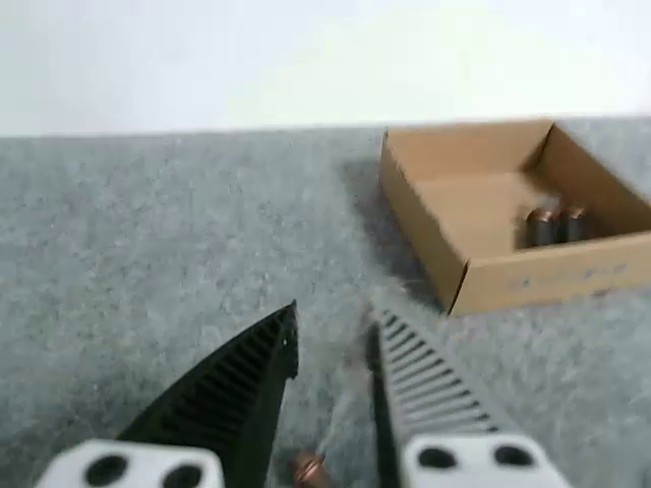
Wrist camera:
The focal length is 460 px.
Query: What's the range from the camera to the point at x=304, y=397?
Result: 9.8in.
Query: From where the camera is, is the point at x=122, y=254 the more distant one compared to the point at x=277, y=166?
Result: Nope.
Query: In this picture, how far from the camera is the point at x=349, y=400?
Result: 9.8in.
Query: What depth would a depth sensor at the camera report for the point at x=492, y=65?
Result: 17.5in.
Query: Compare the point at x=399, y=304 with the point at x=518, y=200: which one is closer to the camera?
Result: The point at x=399, y=304.
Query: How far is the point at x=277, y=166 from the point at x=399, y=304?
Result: 7.1in.
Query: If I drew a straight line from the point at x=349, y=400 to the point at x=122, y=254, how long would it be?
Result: 7.4in.
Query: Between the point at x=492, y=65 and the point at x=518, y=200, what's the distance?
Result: 5.9in.
